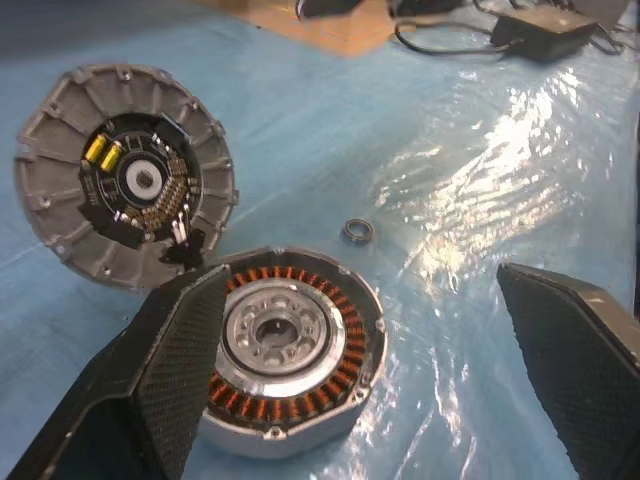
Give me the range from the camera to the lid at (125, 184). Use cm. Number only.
15.6
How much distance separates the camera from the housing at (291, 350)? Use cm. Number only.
16.5
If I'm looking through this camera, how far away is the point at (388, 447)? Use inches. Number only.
6.5
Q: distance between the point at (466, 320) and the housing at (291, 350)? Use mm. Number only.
104
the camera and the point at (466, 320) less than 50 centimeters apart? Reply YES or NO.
YES
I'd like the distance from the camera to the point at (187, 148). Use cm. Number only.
17.6
